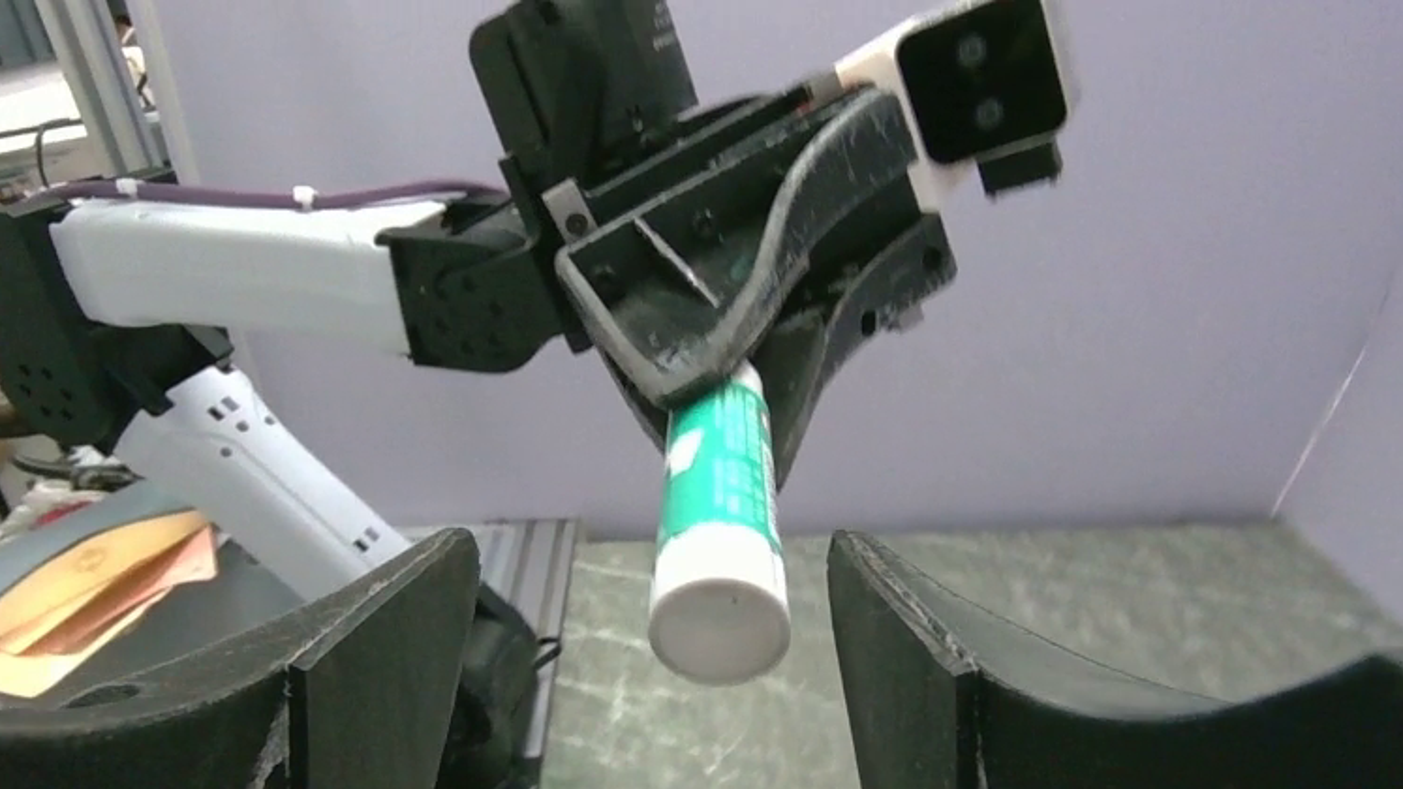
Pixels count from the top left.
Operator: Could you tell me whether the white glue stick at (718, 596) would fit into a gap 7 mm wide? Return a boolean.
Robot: false
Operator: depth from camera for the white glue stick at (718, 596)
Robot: Its depth is about 109 mm.
